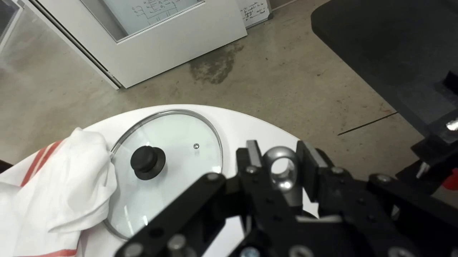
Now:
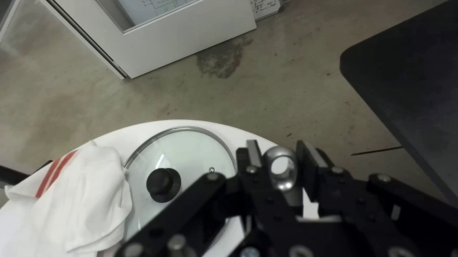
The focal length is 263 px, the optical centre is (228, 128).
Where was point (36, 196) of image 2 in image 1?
[21, 185]
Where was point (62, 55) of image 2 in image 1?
[57, 69]
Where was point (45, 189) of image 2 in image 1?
[31, 178]
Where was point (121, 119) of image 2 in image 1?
hidden
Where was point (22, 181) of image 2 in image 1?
[6, 170]
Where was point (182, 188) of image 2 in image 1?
[168, 168]
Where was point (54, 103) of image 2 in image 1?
[49, 115]
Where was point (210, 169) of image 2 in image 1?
[195, 145]
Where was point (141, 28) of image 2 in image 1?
[134, 37]
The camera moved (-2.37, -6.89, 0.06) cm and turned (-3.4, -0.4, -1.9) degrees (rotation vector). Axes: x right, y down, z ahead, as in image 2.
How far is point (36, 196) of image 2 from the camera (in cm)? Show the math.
In image 1: (21, 185)
Lens distortion: small
Without the rotation = (21, 185) rotated by (3.4, 0.4, 1.9) degrees = (25, 162)
Shift in y = 162 - 196 = -34 px
Pixels from centre = 162 - 128 = 34 px
Depth = (focal length * move down - pixels from centre * move ahead) / shift = (263 * (-6.89) - 34 * 0.06) / (-34) = (-1812.07 - 2.04) / (-34) = -1814.11 / (-34) = 53.4 cm
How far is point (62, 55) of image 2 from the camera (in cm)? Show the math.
In image 1: (57, 69)
Lens distortion: small
Without the rotation = (57, 69) rotated by (3.4, 0.4, 1.9) degrees = (59, 47)
Shift in y = 47 - 55 = -8 px, too small to triangulate
Depth by eye ≈ 247.4 cm
